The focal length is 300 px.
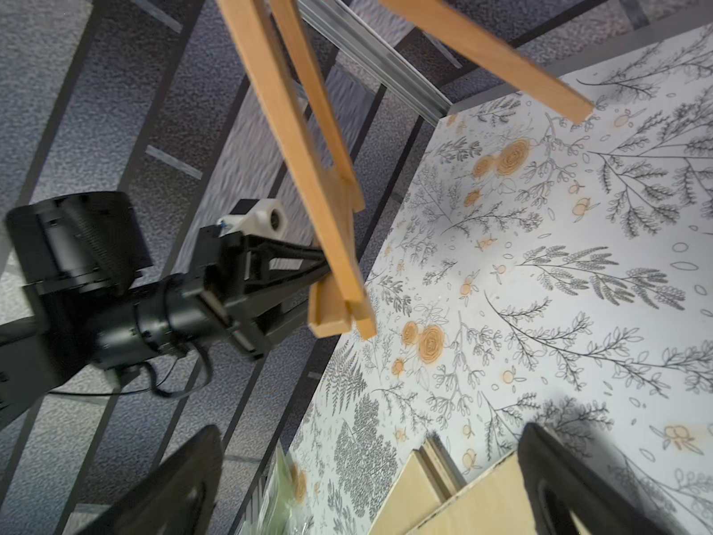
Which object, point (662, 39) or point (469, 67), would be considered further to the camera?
point (469, 67)

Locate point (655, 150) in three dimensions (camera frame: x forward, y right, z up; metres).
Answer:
(0.196, 0.204, 0.075)

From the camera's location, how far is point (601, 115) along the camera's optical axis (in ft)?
0.79

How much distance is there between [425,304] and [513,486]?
190 millimetres

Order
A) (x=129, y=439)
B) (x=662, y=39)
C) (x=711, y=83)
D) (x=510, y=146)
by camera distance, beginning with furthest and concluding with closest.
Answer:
(x=129, y=439), (x=510, y=146), (x=662, y=39), (x=711, y=83)

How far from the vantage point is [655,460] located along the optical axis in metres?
0.14

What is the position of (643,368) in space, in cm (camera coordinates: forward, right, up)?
(16.2, 16.2, -5.3)

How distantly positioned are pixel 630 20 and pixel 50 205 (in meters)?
0.49

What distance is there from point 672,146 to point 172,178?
536 mm

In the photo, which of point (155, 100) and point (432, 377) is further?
point (155, 100)

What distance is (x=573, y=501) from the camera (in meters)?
0.07

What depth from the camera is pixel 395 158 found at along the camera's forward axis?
546mm

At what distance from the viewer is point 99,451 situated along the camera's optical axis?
1.610 ft

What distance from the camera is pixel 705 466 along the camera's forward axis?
0.13 metres

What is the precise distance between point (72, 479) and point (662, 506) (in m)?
0.72

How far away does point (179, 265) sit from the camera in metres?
0.47

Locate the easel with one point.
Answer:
[301, 175]

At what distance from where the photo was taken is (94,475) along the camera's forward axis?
19.52 inches
